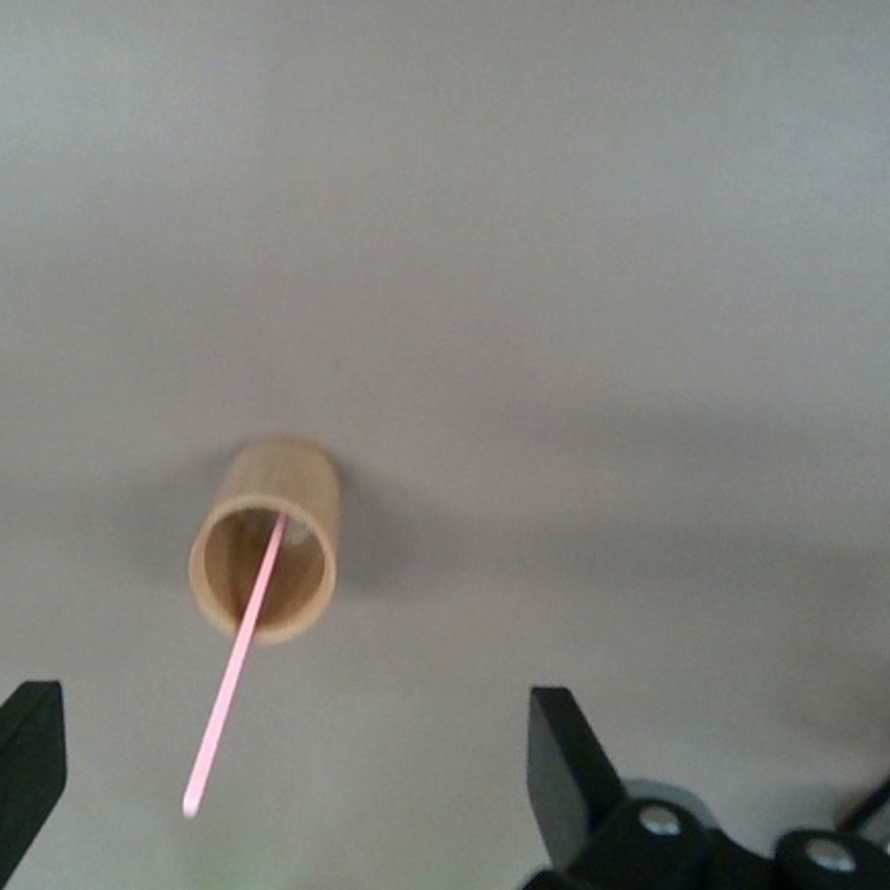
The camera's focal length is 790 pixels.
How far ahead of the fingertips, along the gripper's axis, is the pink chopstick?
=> 277 mm
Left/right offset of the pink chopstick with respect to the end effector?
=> left: 39 mm
